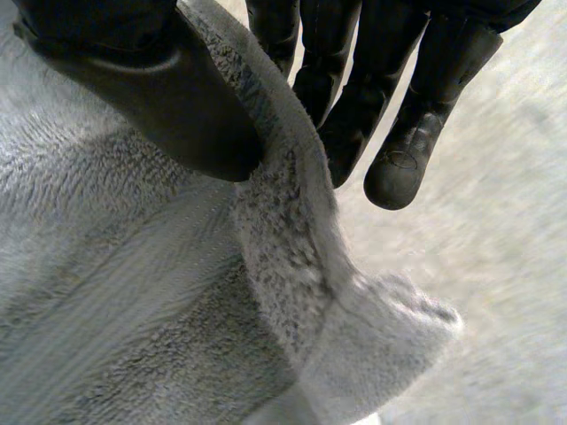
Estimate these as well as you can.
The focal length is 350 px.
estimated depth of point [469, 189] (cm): 62.0
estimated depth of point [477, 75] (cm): 59.4
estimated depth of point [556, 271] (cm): 57.9
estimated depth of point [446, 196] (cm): 63.7
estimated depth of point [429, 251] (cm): 66.0
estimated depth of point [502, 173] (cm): 59.7
